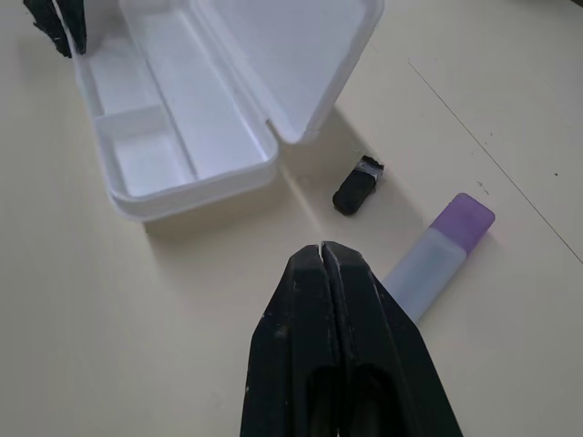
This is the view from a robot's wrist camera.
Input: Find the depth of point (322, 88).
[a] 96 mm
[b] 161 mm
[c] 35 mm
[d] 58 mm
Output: b
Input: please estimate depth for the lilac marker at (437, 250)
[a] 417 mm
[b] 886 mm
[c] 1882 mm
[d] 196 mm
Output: d
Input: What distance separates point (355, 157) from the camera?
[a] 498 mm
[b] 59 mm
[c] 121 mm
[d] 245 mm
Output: d
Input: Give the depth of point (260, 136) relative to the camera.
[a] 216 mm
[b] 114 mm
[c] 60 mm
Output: a
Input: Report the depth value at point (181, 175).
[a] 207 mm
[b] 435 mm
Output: a
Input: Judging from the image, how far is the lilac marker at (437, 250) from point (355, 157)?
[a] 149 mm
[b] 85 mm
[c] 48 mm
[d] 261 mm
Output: b
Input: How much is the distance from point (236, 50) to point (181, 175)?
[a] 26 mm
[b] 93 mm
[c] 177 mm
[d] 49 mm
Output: b
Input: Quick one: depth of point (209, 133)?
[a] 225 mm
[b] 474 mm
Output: a
